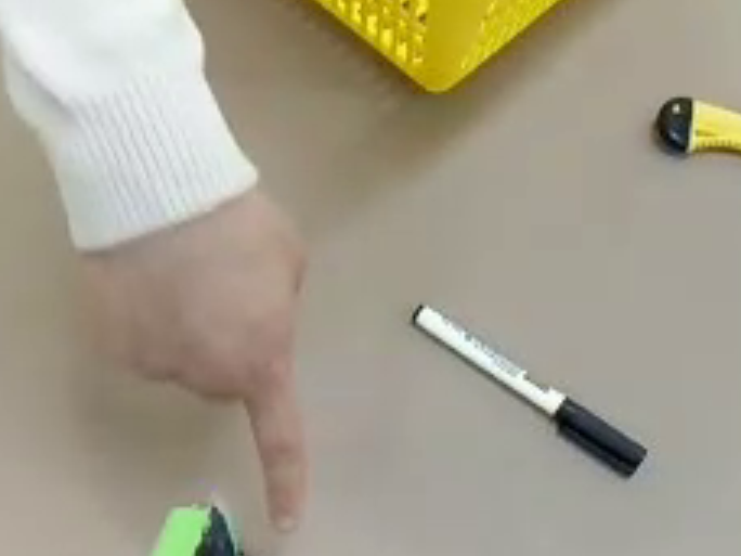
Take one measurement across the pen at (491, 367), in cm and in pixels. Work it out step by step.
Physical span: about 13.6 cm
Endpoints: (413, 315), (637, 464)
Span in pixels = sqrt((637 - 413)^2 + (464 - 315)^2) = 269 px
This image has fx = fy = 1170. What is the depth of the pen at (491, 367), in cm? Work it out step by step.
Distance from the camera = focal length * physical span / span in pixels = 1170 * 13.6 / 269 = 59.2 cm
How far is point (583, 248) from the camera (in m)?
0.643
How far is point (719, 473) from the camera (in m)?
0.592
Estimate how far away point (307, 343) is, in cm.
57.7
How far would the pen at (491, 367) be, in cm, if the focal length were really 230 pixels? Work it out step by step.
Distance from the camera = focal length * physical span / span in pixels = 230 * 13.6 / 269 = 11.6 cm
